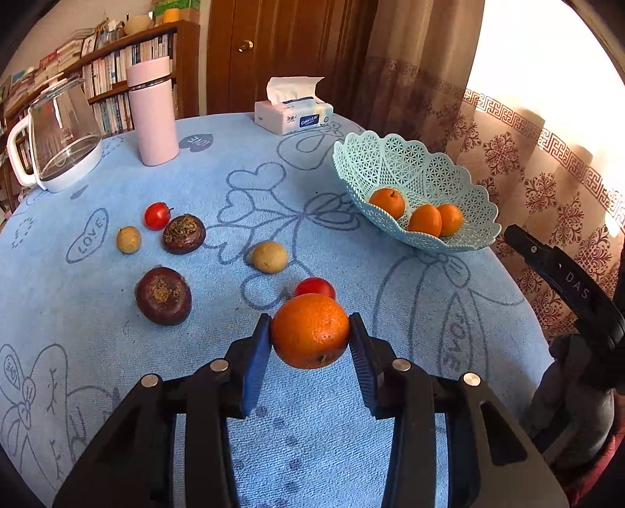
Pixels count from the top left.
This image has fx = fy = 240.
**Give me the depth of the spot at (197, 444). Measure in cm.**
It's roughly 4.3 centimetres from the lens.

**Give me the depth of the spot at (135, 361). Measure in cm.**
It's roughly 12.5 centimetres from the lens.

**Give me the depth of the spot at (478, 129). Measure in cm.**
It's roughly 46.9 centimetres from the lens.

**Give me the depth of the spot at (220, 360). Measure in cm.**
It's roughly 8.0 centimetres from the lens.

**Give me the depth of the spot at (276, 124). Measure in cm.**
It's roughly 36.9 centimetres from the lens.

**Give me the depth of the spot at (318, 418). Measure in cm.**
It's roughly 12.5 centimetres from the lens.

**what depth is the spot at (195, 141) at
Measure in cm.**
Roughly 33.8 centimetres from the viewpoint.

**In three-dimensional space, how far apart are the spot at (195, 141) and the spot at (276, 124) in cm?**
I get 14.2 centimetres.

